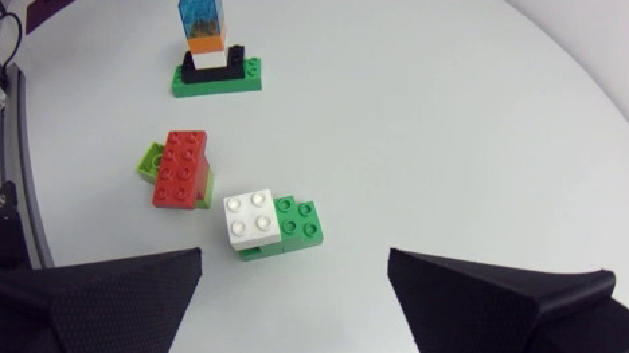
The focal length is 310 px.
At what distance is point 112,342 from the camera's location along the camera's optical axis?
2.04 inches

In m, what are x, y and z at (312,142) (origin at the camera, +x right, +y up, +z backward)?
(-0.002, 0.031, -0.284)

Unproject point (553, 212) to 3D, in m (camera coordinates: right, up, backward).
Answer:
(0.271, -0.040, -0.268)

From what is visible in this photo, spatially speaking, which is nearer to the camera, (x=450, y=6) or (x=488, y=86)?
(x=488, y=86)

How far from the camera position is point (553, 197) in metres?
0.28

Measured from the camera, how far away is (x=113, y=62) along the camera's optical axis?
1.076ft

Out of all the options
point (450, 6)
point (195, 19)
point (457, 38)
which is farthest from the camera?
point (450, 6)

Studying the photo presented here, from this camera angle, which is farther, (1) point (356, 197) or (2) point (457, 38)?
(2) point (457, 38)

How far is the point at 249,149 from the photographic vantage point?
0.28 meters

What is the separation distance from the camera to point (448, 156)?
289mm

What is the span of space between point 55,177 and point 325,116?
305mm

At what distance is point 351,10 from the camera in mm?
394

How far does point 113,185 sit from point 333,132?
0.22 metres

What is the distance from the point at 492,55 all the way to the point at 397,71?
0.613 ft

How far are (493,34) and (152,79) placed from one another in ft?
1.71

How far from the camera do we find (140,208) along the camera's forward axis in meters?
0.24

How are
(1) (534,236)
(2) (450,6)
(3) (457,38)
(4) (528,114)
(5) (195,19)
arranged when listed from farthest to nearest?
(2) (450,6) > (3) (457,38) > (4) (528,114) > (1) (534,236) > (5) (195,19)

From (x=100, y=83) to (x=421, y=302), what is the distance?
0.41 meters

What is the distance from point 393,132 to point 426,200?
0.252ft

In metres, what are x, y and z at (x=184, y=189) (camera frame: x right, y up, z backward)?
(-0.090, -0.009, -0.200)

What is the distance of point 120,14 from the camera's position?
38.6 centimetres

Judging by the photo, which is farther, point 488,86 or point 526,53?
point 526,53

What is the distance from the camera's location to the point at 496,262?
241 millimetres
